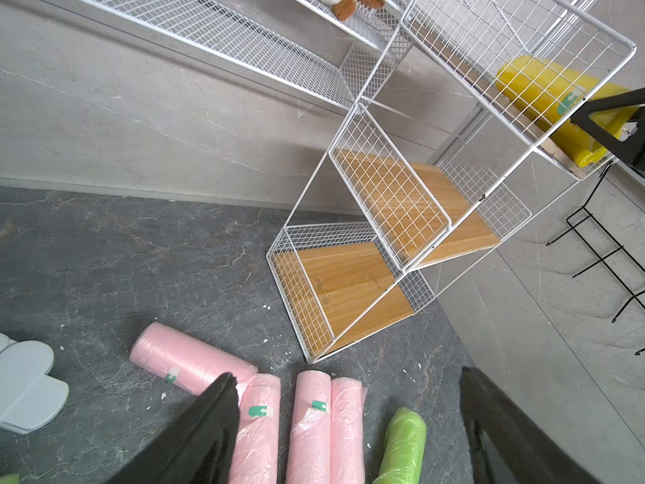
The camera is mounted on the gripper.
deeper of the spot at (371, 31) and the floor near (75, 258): floor near (75, 258)
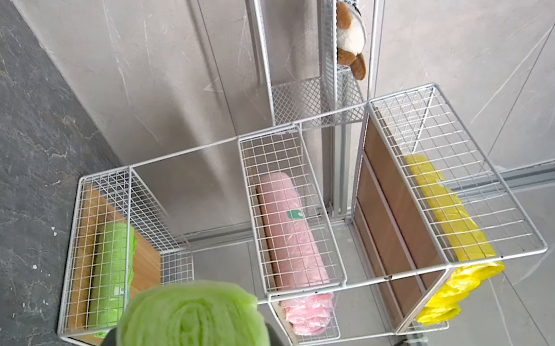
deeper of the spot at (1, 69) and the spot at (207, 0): spot at (207, 0)
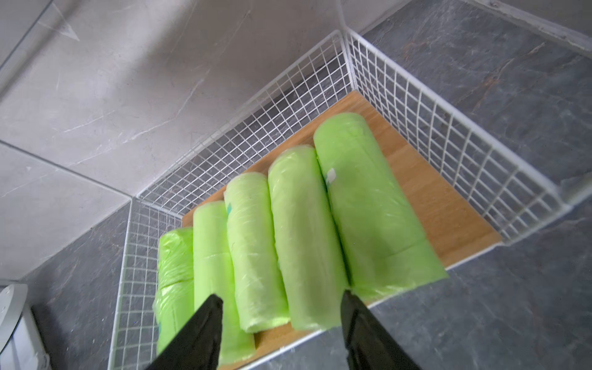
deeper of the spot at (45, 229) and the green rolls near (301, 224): spot at (45, 229)
